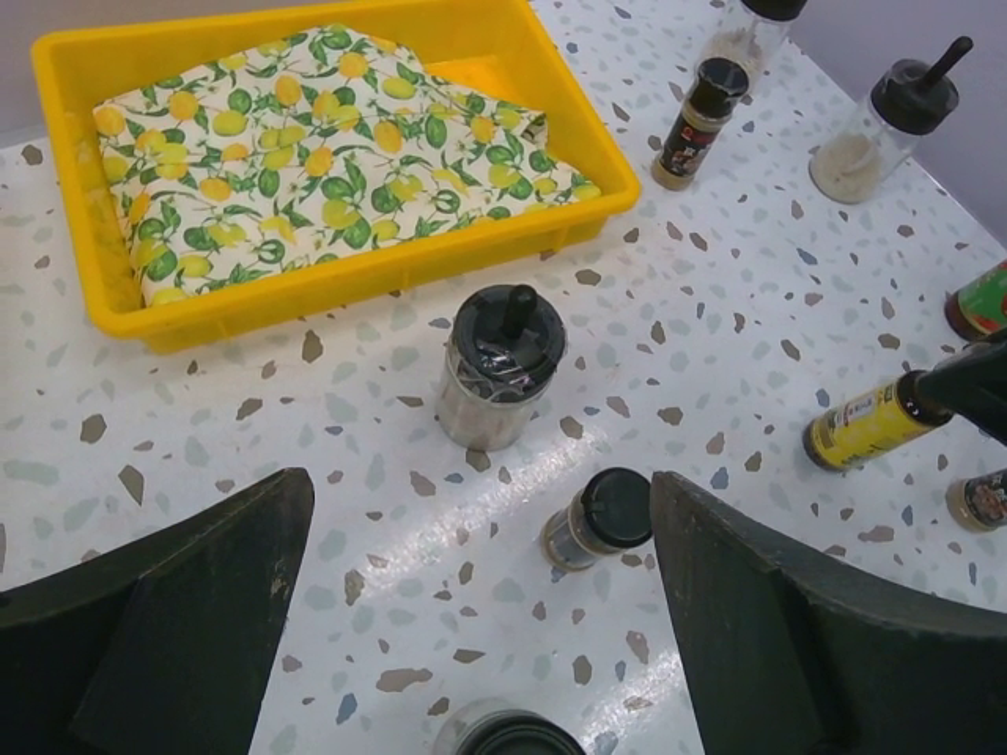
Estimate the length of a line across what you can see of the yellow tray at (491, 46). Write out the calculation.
Real size ≈ 36.9 cm
Opposite edges: (65, 202), (580, 89)
Size in pixels = √((580 − 65)² + (202 − 89)²) = 527 px
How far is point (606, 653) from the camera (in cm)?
37.6
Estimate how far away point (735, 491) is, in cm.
43.7
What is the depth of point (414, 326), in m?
0.45
